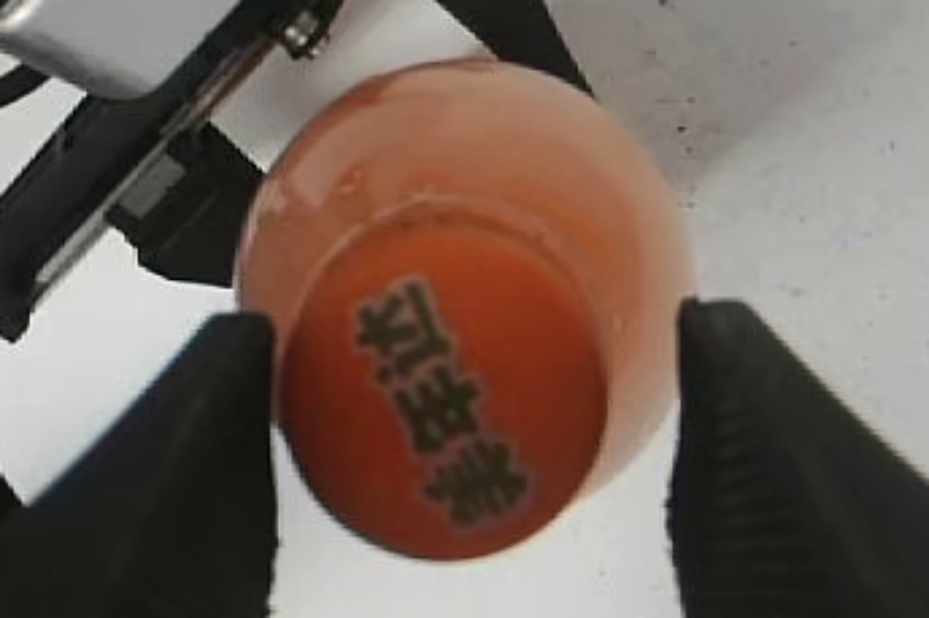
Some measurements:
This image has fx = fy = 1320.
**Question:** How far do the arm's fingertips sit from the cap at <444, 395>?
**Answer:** About 8 mm

